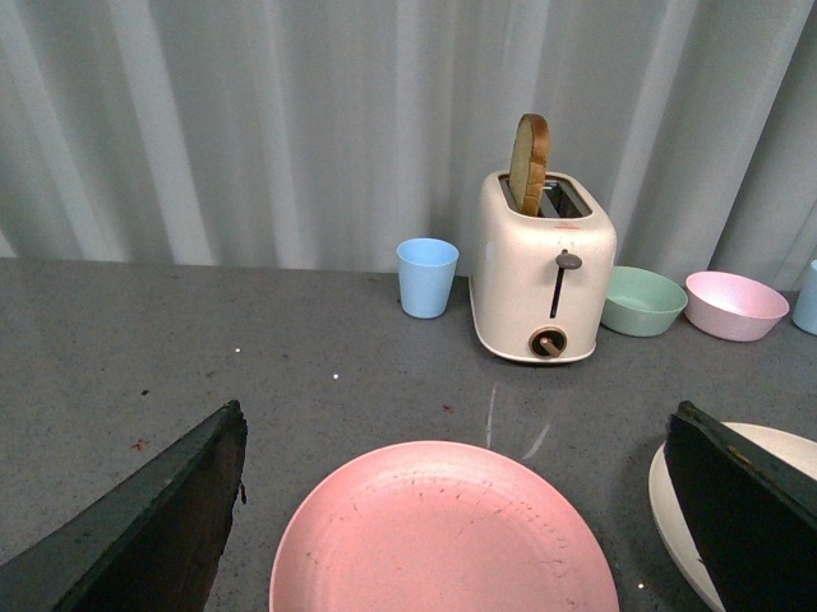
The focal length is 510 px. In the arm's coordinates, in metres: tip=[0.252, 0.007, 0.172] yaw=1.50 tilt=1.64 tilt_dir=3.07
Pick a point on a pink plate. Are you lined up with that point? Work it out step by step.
Pink plate: at (441, 534)
Going straight down, the gripper lands: below the image
Error right in the image ≈ 0.024 m
Error up in the image ≈ 0.194 m
Image right, in the arm's axes = (cos(yaw), sin(yaw)) = (cos(1.50), sin(1.50)) = (0.071, 0.997)
Image up, in the arm's axes = (-sin(yaw), cos(yaw)) = (-0.997, 0.071)
Move = error right · image right + error up · image up = 0.024 · (0.071, 0.997) + 0.194 · (-0.997, 0.071) = (-0.192, 0.038) m
New position = tip + move = (0.252, 0.007) + (-0.192, 0.038) = (0.060, 0.045) m
Length of the move = √((-0.192)² + 0.038²) = 0.196 m
Lined up (within 0.02 m)? 0.196 ≥ 0.02, so no
